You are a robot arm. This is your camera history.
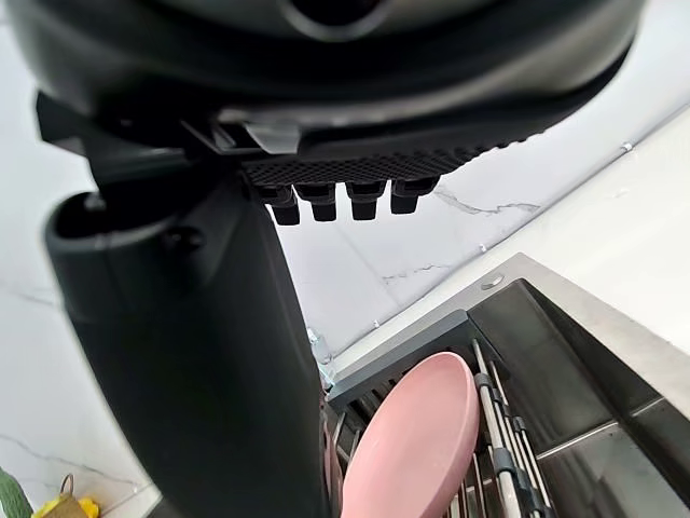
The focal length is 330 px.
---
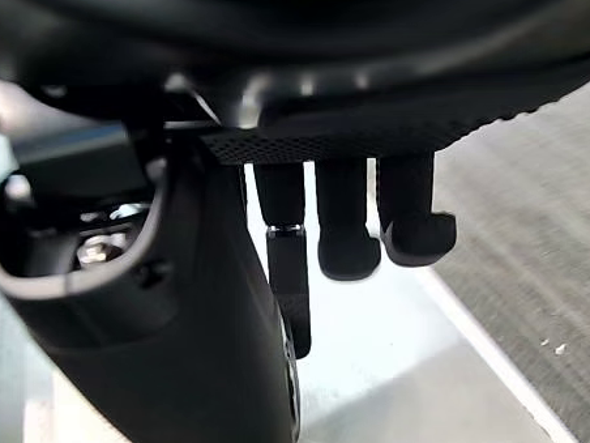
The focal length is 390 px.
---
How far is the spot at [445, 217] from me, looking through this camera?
approximately 11.7 cm
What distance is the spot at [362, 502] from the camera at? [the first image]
approximately 29.7 cm
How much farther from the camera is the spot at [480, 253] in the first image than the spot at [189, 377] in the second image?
44.0 cm
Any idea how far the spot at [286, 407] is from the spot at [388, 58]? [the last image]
approximately 7.2 cm
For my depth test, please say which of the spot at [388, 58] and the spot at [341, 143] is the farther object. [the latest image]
the spot at [341, 143]
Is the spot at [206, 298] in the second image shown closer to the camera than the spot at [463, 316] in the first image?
yes
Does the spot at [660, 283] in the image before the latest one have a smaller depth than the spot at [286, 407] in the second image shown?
no
